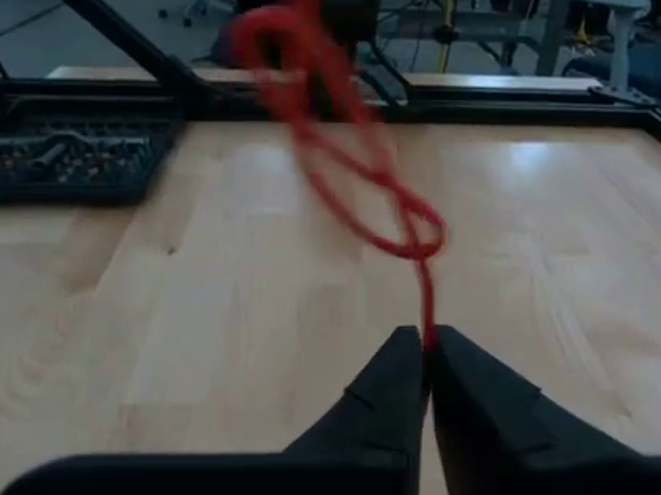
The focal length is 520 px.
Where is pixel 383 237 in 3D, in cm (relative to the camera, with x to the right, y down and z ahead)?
(4.0, -0.7, 38.4)

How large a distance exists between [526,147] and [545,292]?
242 millimetres

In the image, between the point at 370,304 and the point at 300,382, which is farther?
the point at 370,304

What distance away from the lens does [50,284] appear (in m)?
0.340

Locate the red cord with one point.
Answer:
[340, 137]

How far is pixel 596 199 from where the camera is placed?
1.423ft

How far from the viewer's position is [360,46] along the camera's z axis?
58.2 cm

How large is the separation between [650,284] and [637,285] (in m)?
0.011

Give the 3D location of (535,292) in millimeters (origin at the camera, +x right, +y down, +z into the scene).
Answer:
(137, 30, 332)

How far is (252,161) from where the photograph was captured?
488mm

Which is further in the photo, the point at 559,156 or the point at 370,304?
the point at 559,156

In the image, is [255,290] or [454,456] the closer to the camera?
[454,456]

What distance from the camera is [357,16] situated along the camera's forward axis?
52.4cm

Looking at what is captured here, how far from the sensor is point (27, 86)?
0.583 meters

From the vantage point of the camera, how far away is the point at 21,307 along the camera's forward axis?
12.68 inches

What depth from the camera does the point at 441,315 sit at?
314mm

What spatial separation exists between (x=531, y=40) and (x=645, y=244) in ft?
9.101

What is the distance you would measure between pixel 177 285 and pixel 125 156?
6.44 inches
